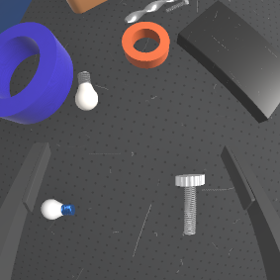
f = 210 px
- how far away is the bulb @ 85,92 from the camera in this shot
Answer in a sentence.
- The range from the camera to the bulb @ 85,92 is 0.204 meters.
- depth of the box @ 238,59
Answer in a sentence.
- The range from the camera to the box @ 238,59 is 0.200 meters.
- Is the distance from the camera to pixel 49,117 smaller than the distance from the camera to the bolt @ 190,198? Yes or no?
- No.
